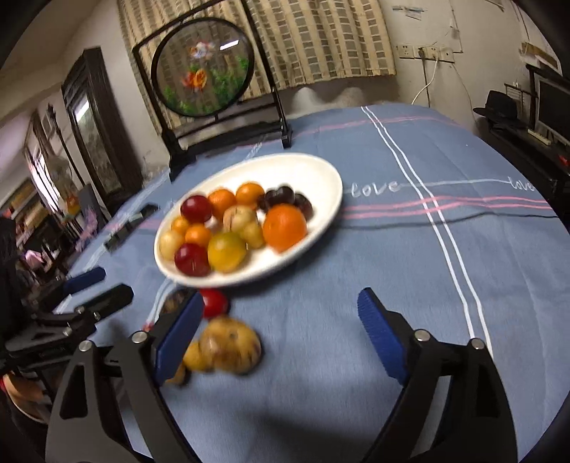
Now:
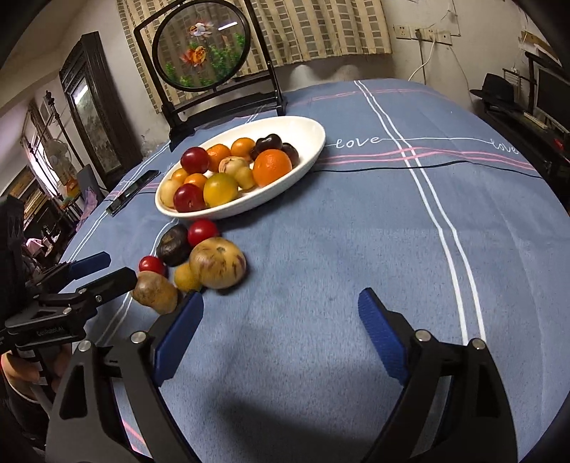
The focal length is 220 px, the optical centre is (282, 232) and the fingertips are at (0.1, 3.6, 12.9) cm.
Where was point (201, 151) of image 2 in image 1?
[203, 199]
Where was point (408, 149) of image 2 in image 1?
[429, 199]
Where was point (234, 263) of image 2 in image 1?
[249, 354]
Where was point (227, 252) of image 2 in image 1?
[241, 338]
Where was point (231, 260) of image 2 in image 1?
[245, 350]
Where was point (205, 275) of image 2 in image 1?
[218, 365]
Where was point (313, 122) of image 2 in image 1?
[325, 164]
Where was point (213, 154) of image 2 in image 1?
[217, 200]
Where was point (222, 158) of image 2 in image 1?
[227, 207]
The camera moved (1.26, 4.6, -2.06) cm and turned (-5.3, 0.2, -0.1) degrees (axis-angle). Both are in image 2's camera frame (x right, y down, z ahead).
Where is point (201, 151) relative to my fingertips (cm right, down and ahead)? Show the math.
Same point in image 1: (203, 199)
Lens distortion: too large to triangulate
Estimated depth ≈ 26.4 cm
Right of the camera ≈ -10.7 cm
Down from the camera ≈ -10.8 cm
From the fingertips = (right, down, depth) - fingertips = (-10.7, -10.8, 26.4) - (0.1, 3.6, 12.9) = (-10.8, -14.4, 13.5) cm
Would closing now pinch that exact spot? no
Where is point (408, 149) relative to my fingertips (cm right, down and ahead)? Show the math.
Same point in image 1: (429, 199)
Lens distortion: too large to triangulate
Estimated depth ≈ 22.6 cm
Right of the camera ≈ 15.6 cm
Down from the camera ≈ -10.3 cm
From the fingertips = (right, down, depth) - fingertips = (15.6, -10.3, 22.6) - (0.1, 3.6, 12.9) = (15.5, -13.9, 9.7) cm
Would closing now pinch that exact spot? no
